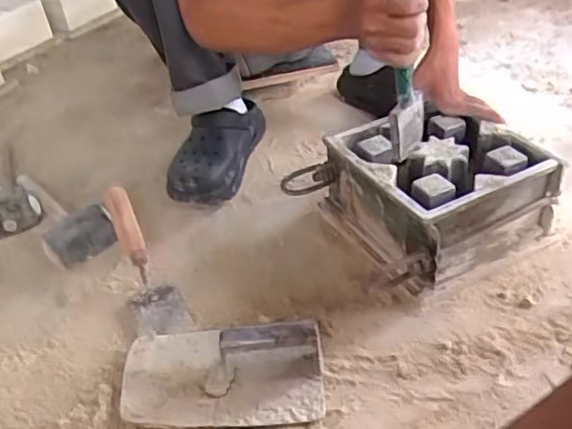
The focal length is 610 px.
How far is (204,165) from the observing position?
3.029 ft

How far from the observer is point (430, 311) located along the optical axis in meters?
0.74

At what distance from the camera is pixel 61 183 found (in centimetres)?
108.3

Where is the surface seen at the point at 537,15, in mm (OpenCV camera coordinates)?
(666, -526, 1579)

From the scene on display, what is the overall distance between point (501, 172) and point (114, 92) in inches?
32.98

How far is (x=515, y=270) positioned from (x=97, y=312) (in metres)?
0.56

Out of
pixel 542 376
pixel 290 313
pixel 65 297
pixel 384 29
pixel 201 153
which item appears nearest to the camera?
pixel 384 29

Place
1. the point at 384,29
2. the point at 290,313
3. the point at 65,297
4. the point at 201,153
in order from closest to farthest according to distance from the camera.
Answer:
the point at 384,29, the point at 290,313, the point at 65,297, the point at 201,153

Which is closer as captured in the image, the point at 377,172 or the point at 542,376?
the point at 542,376

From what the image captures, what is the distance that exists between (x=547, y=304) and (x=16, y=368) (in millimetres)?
654

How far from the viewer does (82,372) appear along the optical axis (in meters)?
0.72

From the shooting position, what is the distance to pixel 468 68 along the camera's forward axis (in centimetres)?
126.7

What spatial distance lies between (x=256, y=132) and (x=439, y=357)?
0.52 m

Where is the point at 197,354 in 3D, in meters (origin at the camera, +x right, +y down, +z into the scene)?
(-0.103, 0.164, 0.715)

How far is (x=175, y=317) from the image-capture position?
0.77 m

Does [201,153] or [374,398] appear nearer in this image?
[374,398]

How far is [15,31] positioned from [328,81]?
84.6 centimetres

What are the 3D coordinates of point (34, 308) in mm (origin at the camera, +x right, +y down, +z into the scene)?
(-342, 128, 839)

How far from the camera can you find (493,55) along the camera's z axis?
134.3 cm

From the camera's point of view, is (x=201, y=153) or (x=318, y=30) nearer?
(x=318, y=30)

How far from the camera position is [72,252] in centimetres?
86.1

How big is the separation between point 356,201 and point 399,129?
0.16 meters

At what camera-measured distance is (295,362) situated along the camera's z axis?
0.69 m
